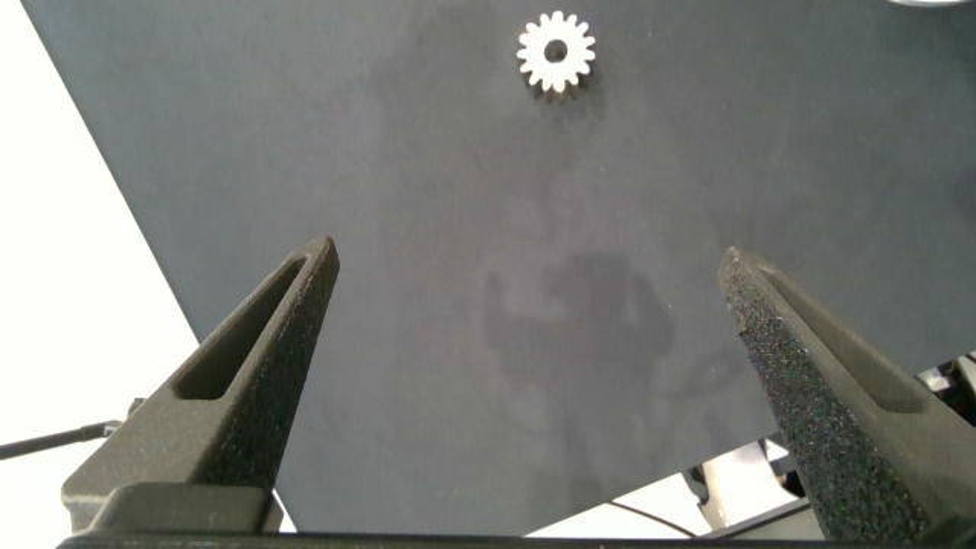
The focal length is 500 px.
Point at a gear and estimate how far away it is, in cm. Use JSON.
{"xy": [557, 54], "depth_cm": 34.2}
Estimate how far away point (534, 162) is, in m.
0.361
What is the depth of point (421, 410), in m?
0.389
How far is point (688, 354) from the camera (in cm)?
35.5
